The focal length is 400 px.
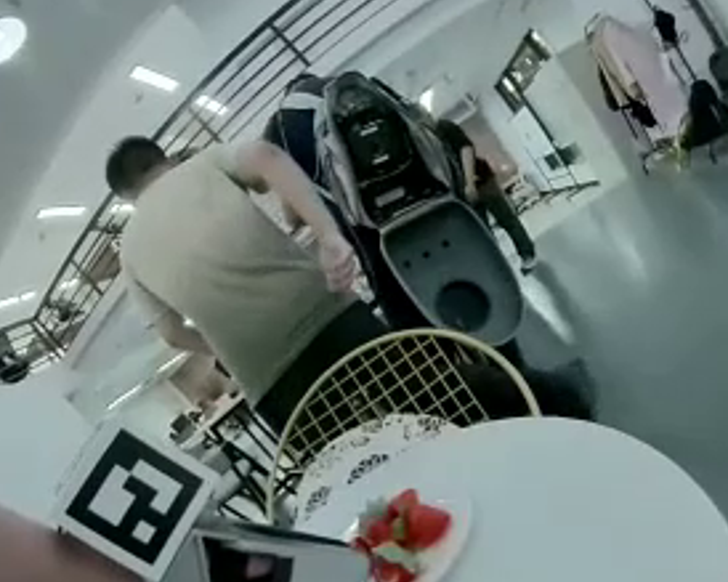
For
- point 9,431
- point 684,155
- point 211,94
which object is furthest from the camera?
point 211,94

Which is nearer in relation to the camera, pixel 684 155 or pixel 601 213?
pixel 684 155

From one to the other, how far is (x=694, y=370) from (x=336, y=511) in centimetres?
151.4

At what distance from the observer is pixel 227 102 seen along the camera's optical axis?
4.718 meters

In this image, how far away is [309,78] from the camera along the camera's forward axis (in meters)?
1.411

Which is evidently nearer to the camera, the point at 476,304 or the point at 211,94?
the point at 476,304

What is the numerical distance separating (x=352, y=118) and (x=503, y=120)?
4873 mm

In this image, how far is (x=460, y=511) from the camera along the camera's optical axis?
0.271 meters

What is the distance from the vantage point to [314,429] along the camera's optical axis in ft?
2.692

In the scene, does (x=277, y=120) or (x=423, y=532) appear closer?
(x=423, y=532)

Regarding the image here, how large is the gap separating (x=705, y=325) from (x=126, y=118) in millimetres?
6090

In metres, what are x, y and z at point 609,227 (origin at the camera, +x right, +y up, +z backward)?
(2.120, 0.667, -3.331)

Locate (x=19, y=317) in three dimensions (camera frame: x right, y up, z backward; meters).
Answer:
(-5.360, -0.032, -5.342)

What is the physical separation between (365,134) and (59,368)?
6.025 meters

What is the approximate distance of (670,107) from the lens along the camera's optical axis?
3033 millimetres

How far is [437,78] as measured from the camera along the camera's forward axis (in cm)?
519.2

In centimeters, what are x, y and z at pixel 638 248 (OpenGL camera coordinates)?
(185.0, 39.4, -251.9)

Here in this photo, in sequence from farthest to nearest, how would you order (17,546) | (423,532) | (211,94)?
(211,94) → (423,532) → (17,546)

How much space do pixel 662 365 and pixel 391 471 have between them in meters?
1.529

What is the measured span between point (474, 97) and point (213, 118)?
3225mm

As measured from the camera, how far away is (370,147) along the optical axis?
1.215 metres

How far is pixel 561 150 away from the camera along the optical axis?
5069mm

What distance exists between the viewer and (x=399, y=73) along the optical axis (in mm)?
4596
